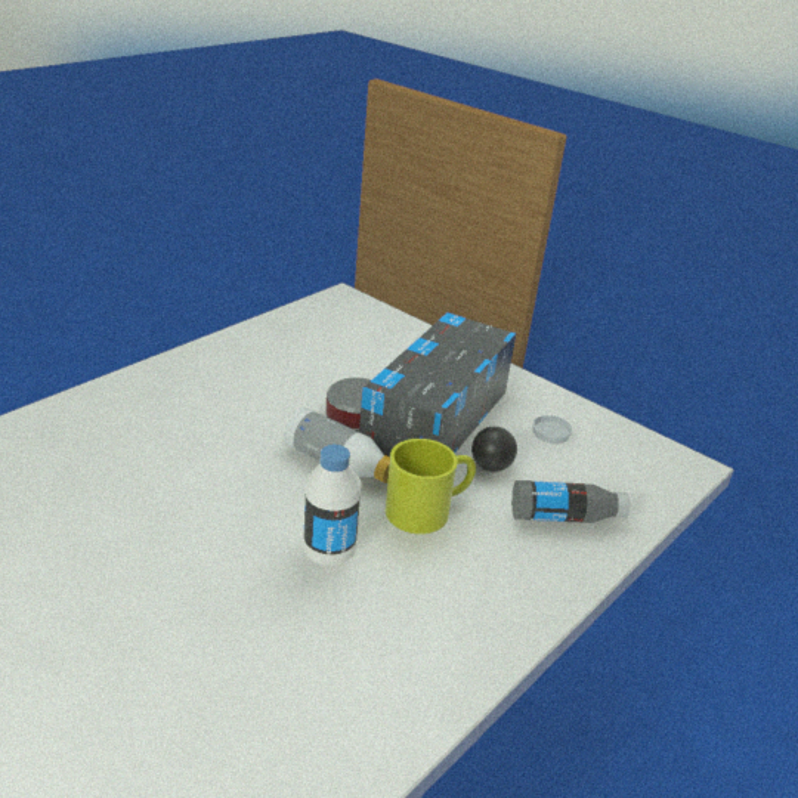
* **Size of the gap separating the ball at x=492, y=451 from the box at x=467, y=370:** 22mm
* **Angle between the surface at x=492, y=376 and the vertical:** 0°
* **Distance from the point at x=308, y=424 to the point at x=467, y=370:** 214mm
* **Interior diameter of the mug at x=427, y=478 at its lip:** 67mm
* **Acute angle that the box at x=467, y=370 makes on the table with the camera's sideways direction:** 63°
